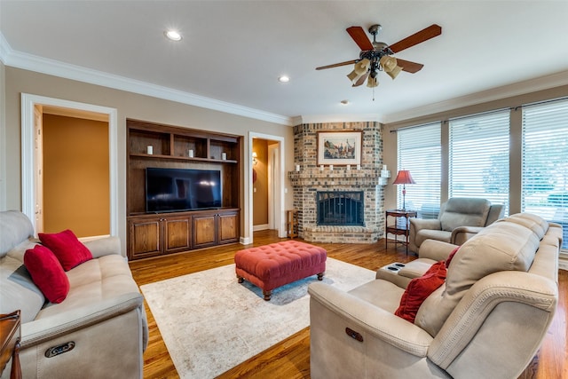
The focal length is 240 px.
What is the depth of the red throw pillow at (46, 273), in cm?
155.7
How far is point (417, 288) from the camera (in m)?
1.204
